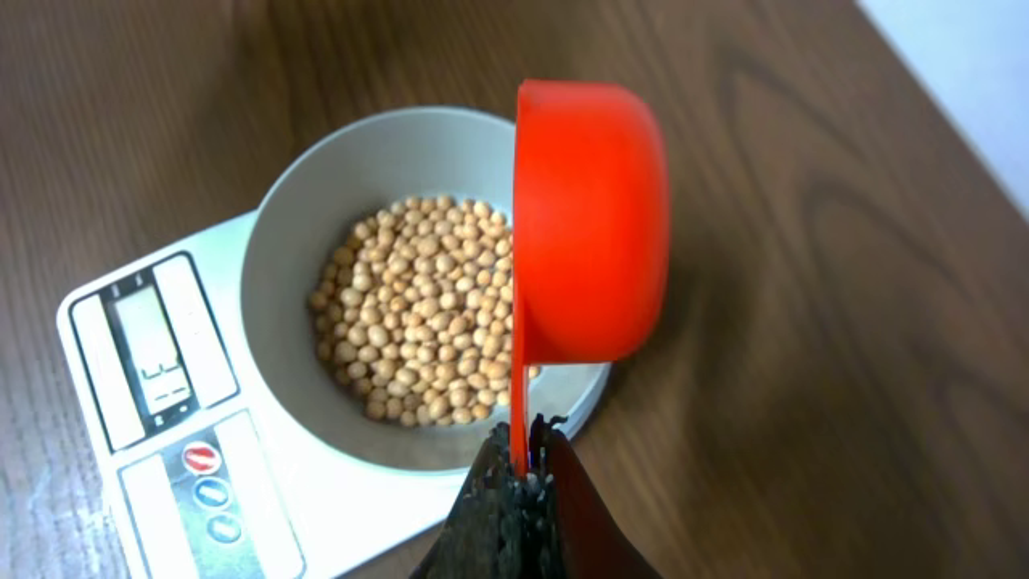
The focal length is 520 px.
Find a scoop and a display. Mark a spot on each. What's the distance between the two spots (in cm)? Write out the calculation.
Scoop: pixel (590, 176), depth: about 9.5 cm
Display: pixel (163, 378), depth: about 21.0 cm
Difference across the image: about 16.6 cm
Depth difference = 21.0 - 9.5 = 11.5 cm
Distance = sqrt(difference across the image^2 + depth difference^2) = sqrt(16.6^2 + 11.5^2) = 20.2 cm
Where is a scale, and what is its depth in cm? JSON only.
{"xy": [237, 500], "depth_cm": 19.9}
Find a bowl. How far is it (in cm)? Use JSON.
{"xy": [415, 151], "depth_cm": 18.8}
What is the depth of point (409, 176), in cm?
19.7
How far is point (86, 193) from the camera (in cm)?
24.6
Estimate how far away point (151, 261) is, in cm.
22.0
